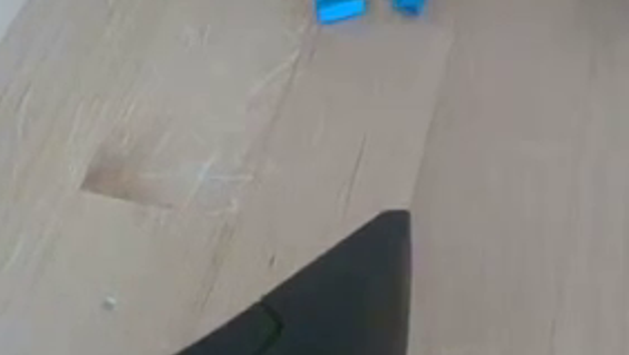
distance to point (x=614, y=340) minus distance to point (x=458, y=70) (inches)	-1.7
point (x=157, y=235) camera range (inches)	8.6
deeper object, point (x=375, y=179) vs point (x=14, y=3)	point (x=14, y=3)
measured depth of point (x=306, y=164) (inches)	8.8
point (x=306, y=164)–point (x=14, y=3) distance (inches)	4.6
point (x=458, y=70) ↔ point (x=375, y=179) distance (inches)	1.8
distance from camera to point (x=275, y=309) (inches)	3.1
